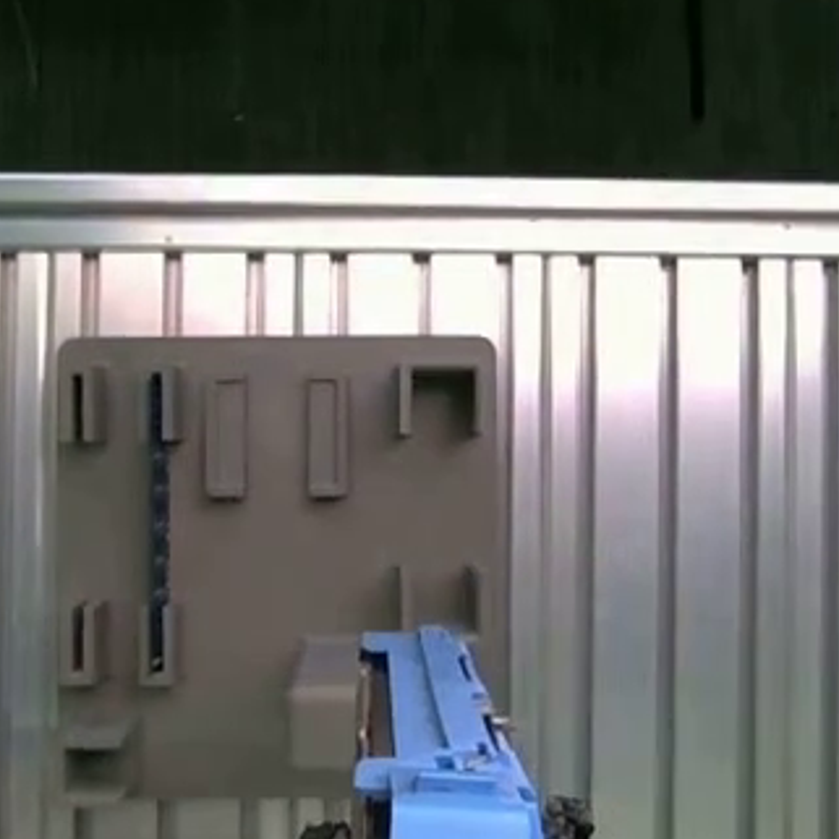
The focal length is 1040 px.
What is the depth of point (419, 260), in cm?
49.8
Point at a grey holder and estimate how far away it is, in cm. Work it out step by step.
Position in the image: (273, 552)
Edge pixels: (280, 338), (280, 795)
Apparent size = 795 − 338 = 457 px
Real size ≈ 21.4 cm
Depth = focal length × real size / apparent size = 1040 × 21.4 / 457 = 48.7 cm
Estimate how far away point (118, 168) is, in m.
1.29
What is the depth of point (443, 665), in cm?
22.0
